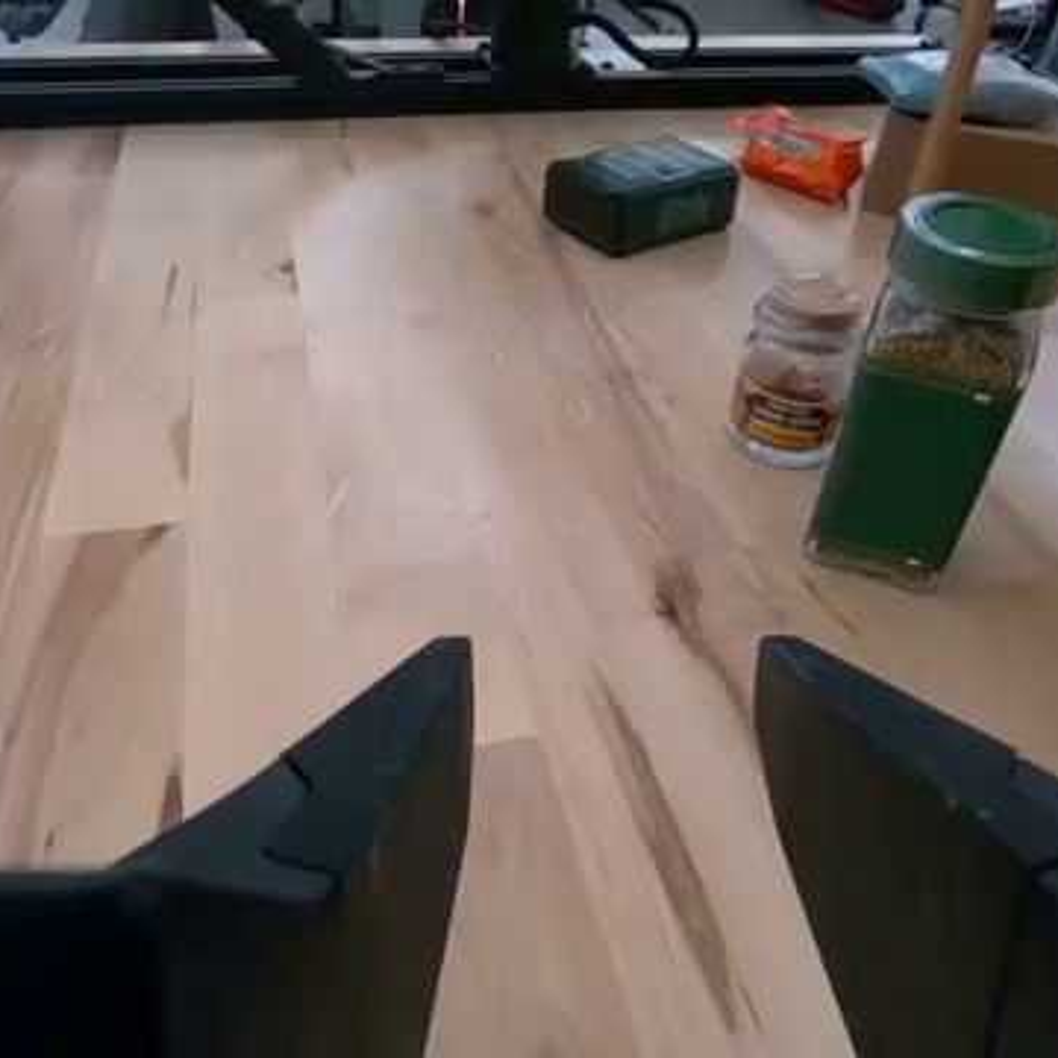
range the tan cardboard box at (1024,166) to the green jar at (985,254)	31 cm.
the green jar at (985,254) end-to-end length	11 cm.
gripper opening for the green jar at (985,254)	4 cm.
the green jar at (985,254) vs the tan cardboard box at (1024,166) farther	The tan cardboard box.
